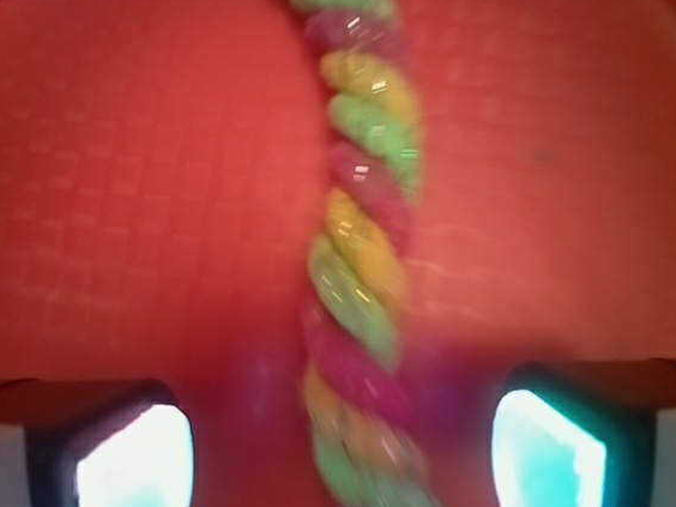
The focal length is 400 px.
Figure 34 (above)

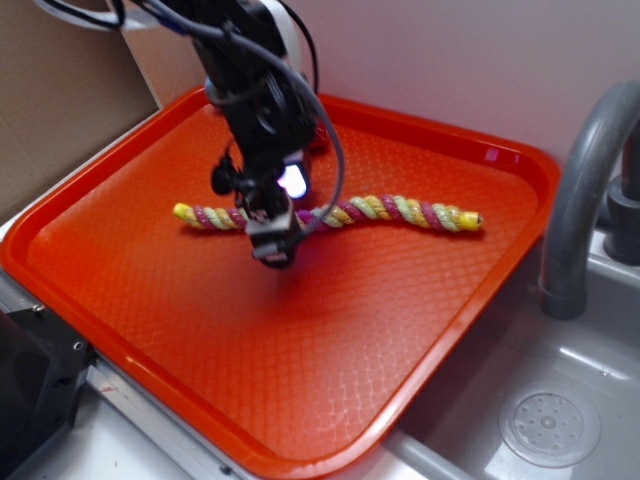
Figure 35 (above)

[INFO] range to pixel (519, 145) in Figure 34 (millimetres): 96
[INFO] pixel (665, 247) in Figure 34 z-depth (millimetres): 93
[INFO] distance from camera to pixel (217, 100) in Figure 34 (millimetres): 99
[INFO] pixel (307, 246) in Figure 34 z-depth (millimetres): 94
